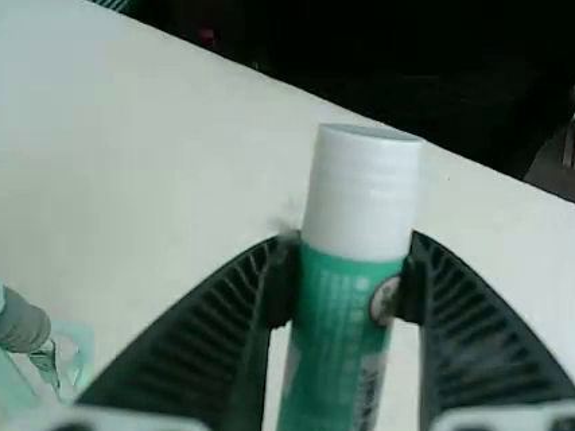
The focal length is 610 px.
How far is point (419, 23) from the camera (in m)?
0.625
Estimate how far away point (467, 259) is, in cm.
44.9
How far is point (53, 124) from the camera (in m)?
0.441
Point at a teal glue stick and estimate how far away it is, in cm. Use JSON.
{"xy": [362, 189], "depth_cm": 12.5}
